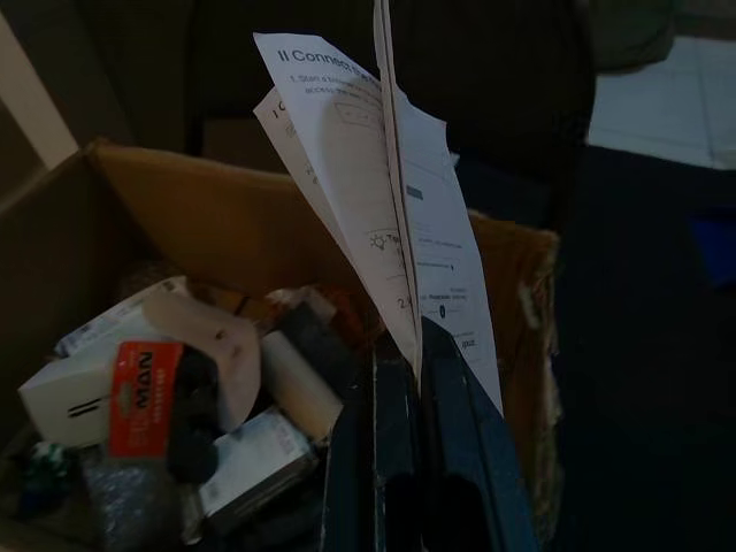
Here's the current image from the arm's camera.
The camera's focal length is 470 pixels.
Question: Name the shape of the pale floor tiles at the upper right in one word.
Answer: Rectangular

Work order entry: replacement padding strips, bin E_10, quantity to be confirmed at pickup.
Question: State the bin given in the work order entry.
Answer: E_10

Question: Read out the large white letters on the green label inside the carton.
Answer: The label with the large white letters is red, not green, and the letters that can be read are MAN.

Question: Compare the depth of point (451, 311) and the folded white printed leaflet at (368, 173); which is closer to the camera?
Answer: the folded white printed leaflet at (368, 173)

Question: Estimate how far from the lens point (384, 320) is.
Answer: ~3.5 in

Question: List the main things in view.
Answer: Dark gripper jaws, printed paper, open cardboard box, small boxes, assorted clutter

